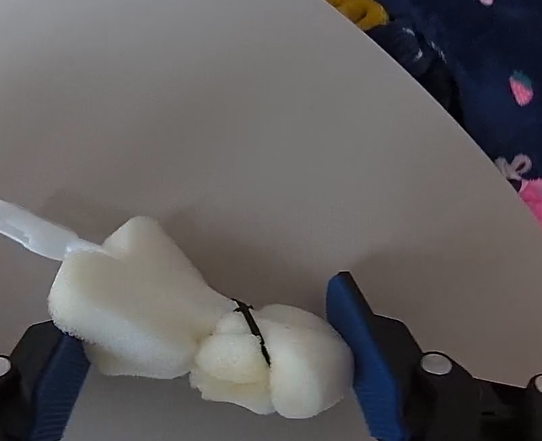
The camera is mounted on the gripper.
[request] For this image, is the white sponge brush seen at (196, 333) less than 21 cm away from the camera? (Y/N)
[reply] Y
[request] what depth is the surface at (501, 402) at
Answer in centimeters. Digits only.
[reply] 7.4
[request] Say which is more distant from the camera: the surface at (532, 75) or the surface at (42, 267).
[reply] surface at (532, 75)
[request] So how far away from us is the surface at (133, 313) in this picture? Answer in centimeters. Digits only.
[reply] 8.7
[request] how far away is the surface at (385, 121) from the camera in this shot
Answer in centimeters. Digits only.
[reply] 16.9
